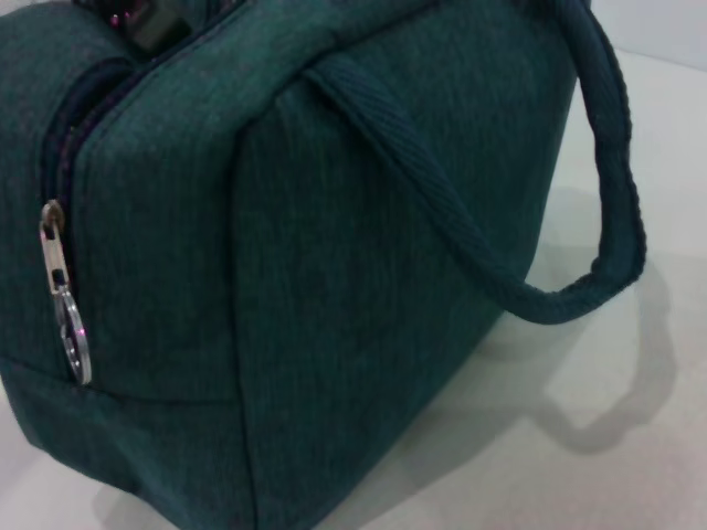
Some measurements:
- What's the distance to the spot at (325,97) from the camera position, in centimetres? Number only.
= 18.6
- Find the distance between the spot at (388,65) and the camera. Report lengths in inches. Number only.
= 7.9
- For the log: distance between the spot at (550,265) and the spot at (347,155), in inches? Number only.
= 8.5
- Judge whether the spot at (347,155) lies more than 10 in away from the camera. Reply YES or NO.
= NO
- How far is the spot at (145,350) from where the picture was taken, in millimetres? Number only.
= 201
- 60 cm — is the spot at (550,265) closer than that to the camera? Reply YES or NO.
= YES
